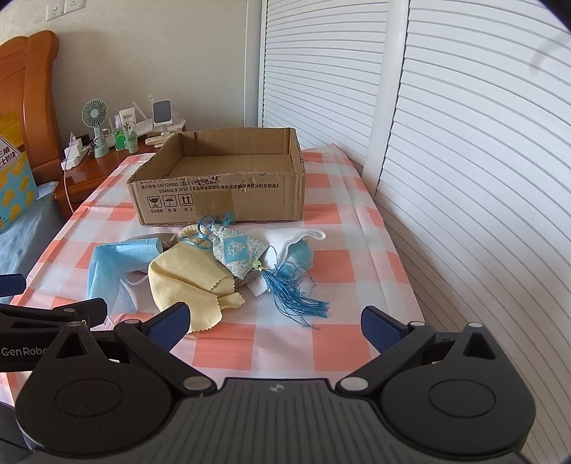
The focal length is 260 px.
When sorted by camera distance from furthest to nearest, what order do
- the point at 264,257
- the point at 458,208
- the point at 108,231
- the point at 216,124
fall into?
the point at 216,124 → the point at 108,231 → the point at 458,208 → the point at 264,257

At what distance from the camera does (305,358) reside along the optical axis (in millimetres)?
229

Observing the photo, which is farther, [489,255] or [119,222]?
[119,222]

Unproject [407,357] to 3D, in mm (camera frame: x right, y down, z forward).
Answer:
(37, 32, 65)

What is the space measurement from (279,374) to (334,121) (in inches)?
24.77

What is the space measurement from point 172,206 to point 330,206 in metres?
0.25

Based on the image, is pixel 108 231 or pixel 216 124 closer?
pixel 108 231

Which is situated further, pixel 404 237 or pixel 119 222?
pixel 404 237

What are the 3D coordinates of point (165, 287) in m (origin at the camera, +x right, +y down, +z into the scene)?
(-0.116, 0.044, 0.257)

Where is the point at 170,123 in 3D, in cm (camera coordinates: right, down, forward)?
(-36.4, -41.4, 78.8)

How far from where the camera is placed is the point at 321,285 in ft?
0.98

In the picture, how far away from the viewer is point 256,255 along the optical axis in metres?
0.29

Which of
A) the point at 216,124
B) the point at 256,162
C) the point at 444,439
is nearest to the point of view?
the point at 444,439

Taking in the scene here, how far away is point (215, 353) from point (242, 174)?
0.22 meters

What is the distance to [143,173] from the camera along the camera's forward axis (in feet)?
1.24

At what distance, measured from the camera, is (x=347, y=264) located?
0.33 meters

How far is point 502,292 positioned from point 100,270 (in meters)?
0.54

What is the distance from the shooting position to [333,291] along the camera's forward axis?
0.965 ft

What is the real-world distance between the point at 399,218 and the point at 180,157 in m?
0.48

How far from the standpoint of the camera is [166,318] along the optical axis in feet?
0.33

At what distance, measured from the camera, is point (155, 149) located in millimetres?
784

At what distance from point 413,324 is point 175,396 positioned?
0.280 ft

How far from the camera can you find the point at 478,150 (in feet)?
0.91
